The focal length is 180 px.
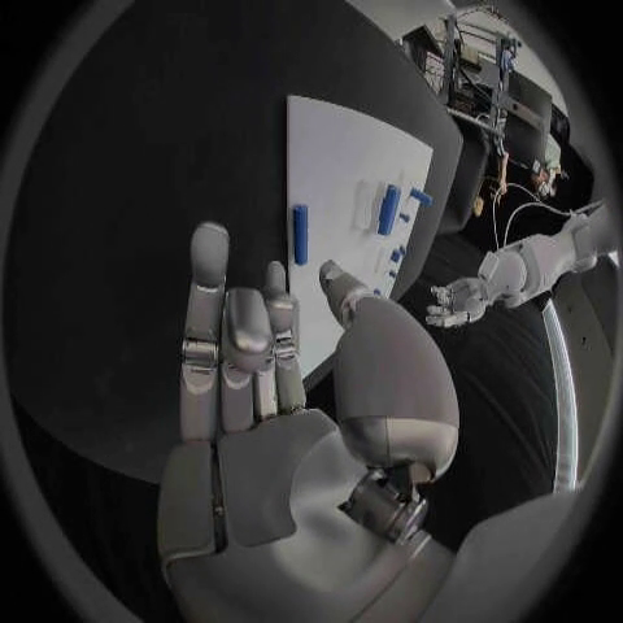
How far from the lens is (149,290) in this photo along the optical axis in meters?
0.108

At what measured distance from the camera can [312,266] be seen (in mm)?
216

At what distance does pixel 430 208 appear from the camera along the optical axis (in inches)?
17.25

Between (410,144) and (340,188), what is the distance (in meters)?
0.181

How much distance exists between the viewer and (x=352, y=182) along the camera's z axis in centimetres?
18.3

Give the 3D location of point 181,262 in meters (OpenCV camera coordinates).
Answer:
(-0.100, -0.031, 0.118)

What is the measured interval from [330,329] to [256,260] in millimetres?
219

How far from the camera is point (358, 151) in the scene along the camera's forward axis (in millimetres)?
163

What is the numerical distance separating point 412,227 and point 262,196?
0.419 meters

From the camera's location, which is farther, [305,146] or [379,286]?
[379,286]

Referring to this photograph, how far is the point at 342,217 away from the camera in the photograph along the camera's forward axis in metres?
0.204

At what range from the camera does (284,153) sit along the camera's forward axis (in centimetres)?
12.6

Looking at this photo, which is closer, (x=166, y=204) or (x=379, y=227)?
(x=166, y=204)

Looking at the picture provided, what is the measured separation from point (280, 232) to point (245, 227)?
0.124ft

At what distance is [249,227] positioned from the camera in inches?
5.64

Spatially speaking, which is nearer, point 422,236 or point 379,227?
point 379,227

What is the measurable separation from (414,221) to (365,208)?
0.280 metres

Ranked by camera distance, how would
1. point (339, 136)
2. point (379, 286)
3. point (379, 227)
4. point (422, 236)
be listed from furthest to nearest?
1. point (422, 236)
2. point (379, 286)
3. point (379, 227)
4. point (339, 136)

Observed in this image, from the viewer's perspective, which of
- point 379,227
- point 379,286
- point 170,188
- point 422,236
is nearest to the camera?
point 170,188

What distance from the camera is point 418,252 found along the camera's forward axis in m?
0.587

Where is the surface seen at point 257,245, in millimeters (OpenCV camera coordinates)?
(-46, -50, 158)

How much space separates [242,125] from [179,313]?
5.36 inches

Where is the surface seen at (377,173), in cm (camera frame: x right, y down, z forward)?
(9.6, -15.1, 19.9)
